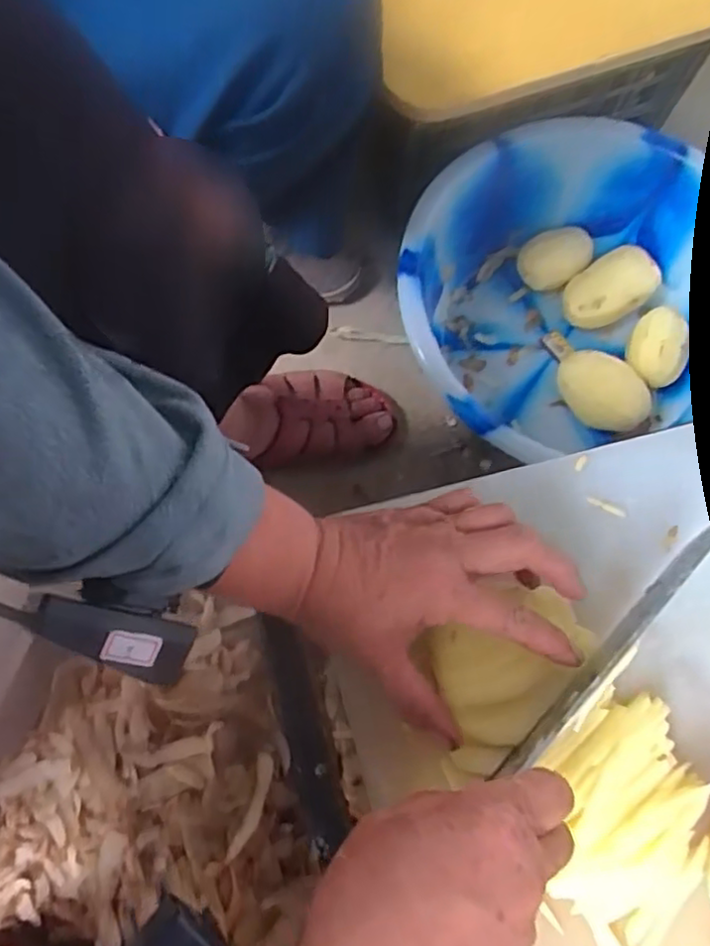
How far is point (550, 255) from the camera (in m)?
0.710
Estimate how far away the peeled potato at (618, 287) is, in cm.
71.7
